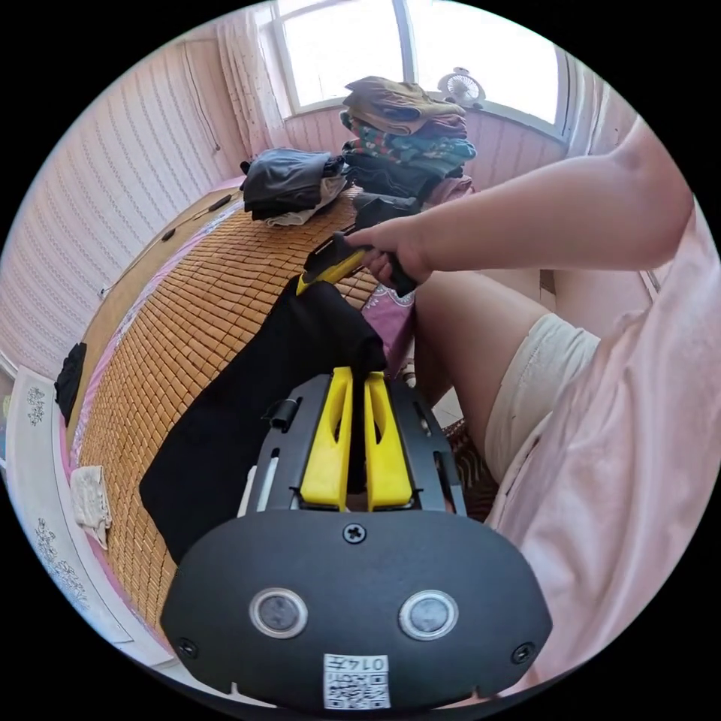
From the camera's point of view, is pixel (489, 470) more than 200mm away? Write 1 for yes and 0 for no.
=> 1
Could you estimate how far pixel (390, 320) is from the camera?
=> 452mm.
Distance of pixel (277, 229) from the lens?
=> 647mm.
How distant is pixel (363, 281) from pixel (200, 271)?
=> 665mm.
